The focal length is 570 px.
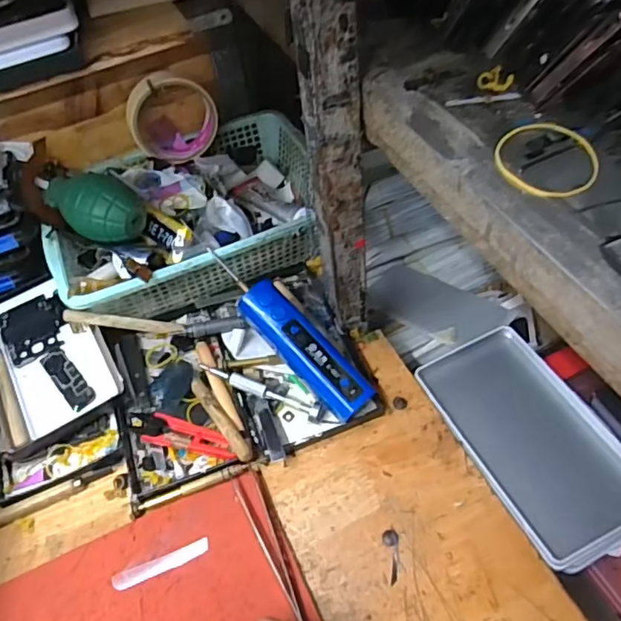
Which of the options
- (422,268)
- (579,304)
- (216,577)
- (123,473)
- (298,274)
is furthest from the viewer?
(422,268)

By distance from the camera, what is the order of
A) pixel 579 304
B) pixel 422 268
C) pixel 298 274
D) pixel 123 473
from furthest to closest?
pixel 422 268 → pixel 298 274 → pixel 123 473 → pixel 579 304

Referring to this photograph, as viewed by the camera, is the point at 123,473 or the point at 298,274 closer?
the point at 123,473

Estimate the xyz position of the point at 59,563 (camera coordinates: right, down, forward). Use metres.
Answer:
(-0.179, 0.181, 0.405)

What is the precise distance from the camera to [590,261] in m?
0.239

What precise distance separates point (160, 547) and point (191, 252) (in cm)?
23.5

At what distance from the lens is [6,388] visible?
48.1 centimetres

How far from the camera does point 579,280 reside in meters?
0.235

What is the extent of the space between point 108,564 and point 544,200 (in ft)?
1.210

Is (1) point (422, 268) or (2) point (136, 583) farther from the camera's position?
(1) point (422, 268)

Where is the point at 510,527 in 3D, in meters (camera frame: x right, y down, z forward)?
(0.137, 0.148, 0.388)

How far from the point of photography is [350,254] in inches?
17.41

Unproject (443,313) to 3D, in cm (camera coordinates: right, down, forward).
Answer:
(13.9, 0.3, 59.1)

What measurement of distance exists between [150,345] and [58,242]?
0.415 feet

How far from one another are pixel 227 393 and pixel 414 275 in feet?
0.932

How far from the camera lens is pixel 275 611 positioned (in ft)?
1.206

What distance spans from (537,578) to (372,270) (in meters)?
0.376

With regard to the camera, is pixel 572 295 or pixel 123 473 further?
pixel 123 473

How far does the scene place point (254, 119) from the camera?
60.9 cm

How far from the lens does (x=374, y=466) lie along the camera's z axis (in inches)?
16.84

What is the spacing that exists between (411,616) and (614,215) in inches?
10.64

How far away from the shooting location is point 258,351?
0.490 m

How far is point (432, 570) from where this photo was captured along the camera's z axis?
1.237ft
